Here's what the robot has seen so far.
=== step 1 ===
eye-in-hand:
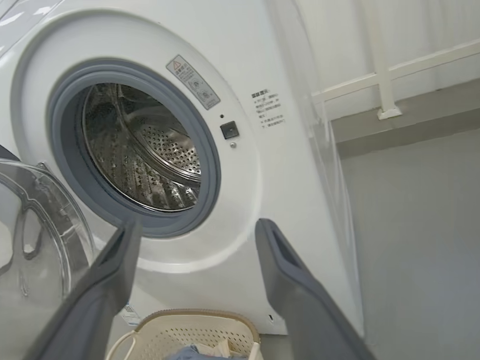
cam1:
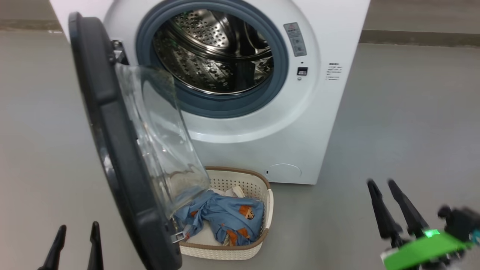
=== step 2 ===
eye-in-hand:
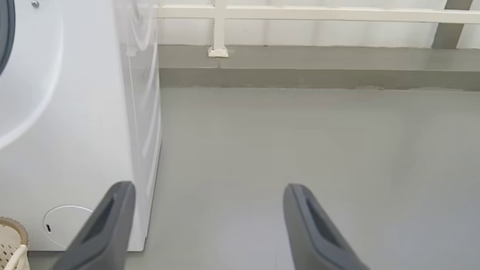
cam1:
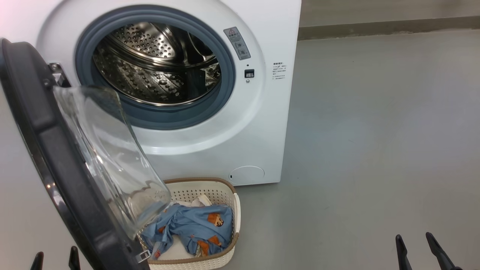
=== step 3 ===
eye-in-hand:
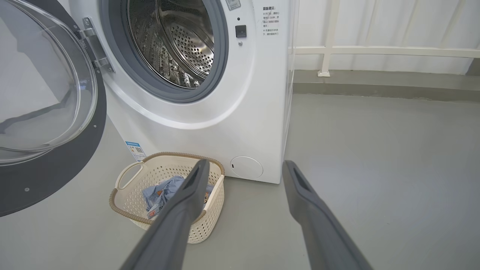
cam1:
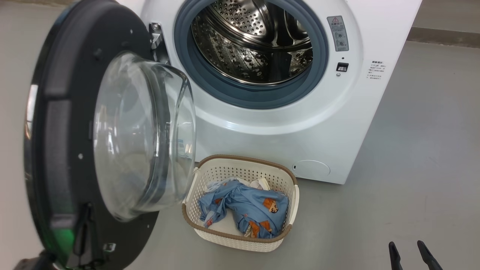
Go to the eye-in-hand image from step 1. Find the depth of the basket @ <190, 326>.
The depth at the basket @ <190, 326> is 58 cm.
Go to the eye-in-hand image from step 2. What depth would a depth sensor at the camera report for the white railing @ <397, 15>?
The white railing @ <397, 15> lies at roughly 130 cm from the camera.
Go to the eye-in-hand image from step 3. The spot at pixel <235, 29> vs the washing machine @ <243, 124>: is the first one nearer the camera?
yes
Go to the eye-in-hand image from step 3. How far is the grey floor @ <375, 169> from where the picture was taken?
The depth of the grey floor @ <375, 169> is 61 cm.
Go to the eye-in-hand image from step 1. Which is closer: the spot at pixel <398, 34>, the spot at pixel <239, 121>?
Of the spot at pixel <398, 34> and the spot at pixel <239, 121>, the camera is closer to the spot at pixel <239, 121>.
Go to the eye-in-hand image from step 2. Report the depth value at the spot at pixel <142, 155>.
From the lens, the spot at pixel <142, 155> is about 61 cm away.
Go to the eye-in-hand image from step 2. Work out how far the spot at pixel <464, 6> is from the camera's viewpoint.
From where the picture was taken, the spot at pixel <464, 6> is about 134 cm away.
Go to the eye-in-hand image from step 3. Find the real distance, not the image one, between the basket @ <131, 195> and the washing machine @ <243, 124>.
The 3D distance between the basket @ <131, 195> and the washing machine @ <243, 124> comes to 38 cm.
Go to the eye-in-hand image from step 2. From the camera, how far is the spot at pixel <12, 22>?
Relative to the camera, the spot at pixel <12, 22> sits at a depth of 42 cm.
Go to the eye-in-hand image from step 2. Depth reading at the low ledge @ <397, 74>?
Measured from the camera, the low ledge @ <397, 74> is 132 cm away.
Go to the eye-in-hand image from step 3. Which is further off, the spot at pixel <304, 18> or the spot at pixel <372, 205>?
Between the spot at pixel <304, 18> and the spot at pixel <372, 205>, the more distant from the lens is the spot at pixel <304, 18>.
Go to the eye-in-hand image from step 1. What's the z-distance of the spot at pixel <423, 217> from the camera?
The distance between the lens and the spot at pixel <423, 217> is 78 cm.
